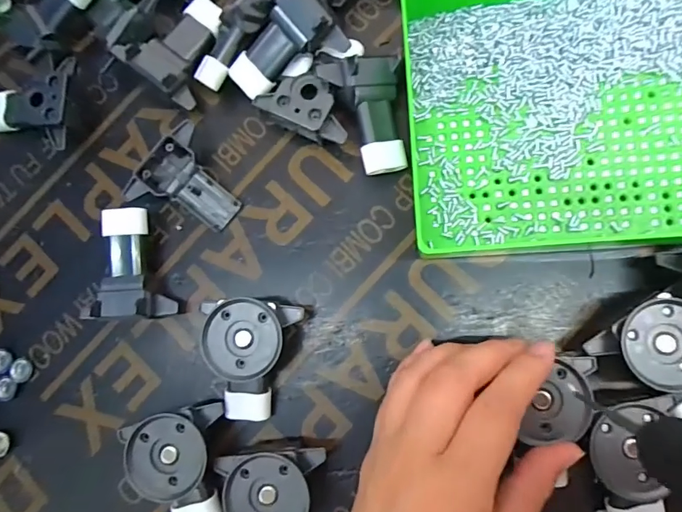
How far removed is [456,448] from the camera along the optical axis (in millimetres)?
173

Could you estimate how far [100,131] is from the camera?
0.278 metres

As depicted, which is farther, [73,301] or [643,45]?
[73,301]

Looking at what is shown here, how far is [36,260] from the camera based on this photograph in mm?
272

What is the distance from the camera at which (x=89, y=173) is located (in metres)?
0.280

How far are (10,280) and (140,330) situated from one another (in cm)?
9.4

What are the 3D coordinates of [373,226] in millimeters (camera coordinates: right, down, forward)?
(19, -17, 254)

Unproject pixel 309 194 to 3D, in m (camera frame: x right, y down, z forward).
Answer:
(-0.019, -0.037, 0.260)

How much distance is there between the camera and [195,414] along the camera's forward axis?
0.229 metres

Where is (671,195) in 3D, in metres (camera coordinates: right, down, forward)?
(0.173, -0.032, 0.226)

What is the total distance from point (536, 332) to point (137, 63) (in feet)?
0.905

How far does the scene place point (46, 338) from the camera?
262 mm

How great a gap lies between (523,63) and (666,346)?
0.163 metres

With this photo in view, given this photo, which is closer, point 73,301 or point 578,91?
point 578,91

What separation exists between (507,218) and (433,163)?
5.0cm

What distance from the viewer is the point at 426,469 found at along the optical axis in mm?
172

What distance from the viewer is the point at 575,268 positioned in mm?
239

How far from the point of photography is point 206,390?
249mm

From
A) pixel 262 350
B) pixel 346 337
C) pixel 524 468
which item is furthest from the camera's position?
pixel 346 337

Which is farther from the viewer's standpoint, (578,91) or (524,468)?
(578,91)

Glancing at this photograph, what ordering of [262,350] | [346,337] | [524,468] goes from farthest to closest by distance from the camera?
1. [346,337]
2. [262,350]
3. [524,468]

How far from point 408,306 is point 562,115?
133mm

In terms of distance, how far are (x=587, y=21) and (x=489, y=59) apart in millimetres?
53
